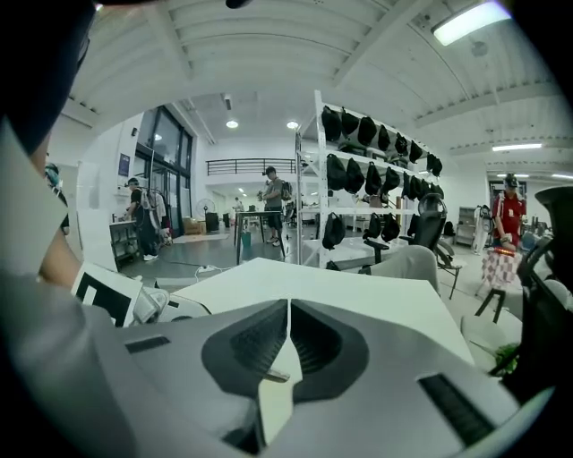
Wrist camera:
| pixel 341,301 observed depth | 1.2 feet |
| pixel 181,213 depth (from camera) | 13.9 feet |
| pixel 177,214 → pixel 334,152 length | 18.0 feet |
